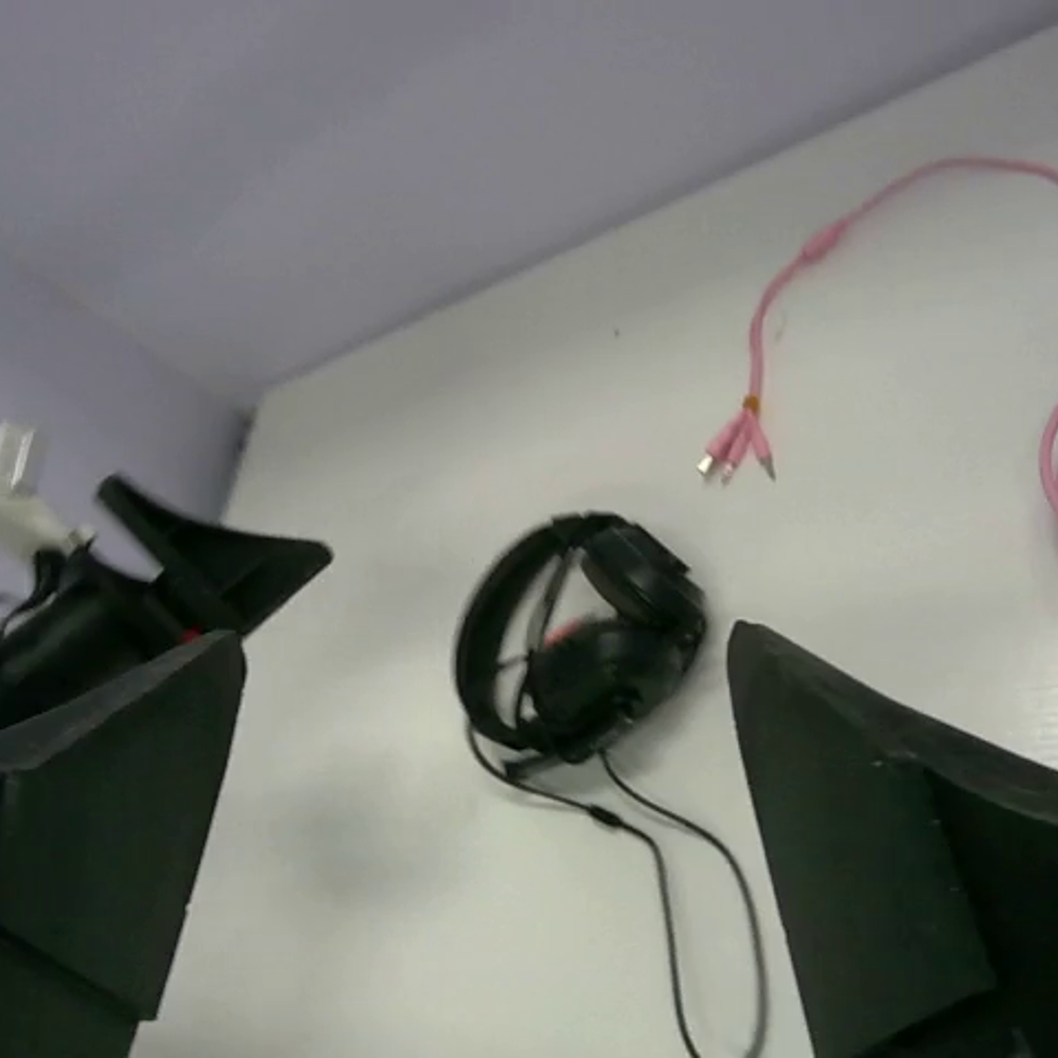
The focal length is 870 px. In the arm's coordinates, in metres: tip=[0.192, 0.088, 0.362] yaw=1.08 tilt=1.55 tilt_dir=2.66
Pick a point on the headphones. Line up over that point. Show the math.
Headphones: pixel (598, 629)
Spot straight below the gripper: (1001, 982)
Gap right in the picture ≈ -0.136 m
Gap up in the picture ≈ 0.189 m
Picture right, in the arm's axes = (cos(yaw), sin(yaw)) = (cos(1.08), sin(1.08)) = (0.471, 0.882)
Picture up, in the arm's axes = (-sin(yaw), cos(yaw)) = (-0.882, 0.471)
Move = gap right × picture right + gap up × picture up = -0.136 × (0.471, 0.882) + 0.189 × (-0.882, 0.471) = (-0.231, -0.031) m
Goal = tip + move = (0.192, 0.088) + (-0.231, -0.031) = (-0.039, 0.057) m
Length of the move = √((-0.231)² + (-0.031)²) = 0.233 m
Lined up before moving (within 0.02 m)? 0.233 ≥ 0.02, so no
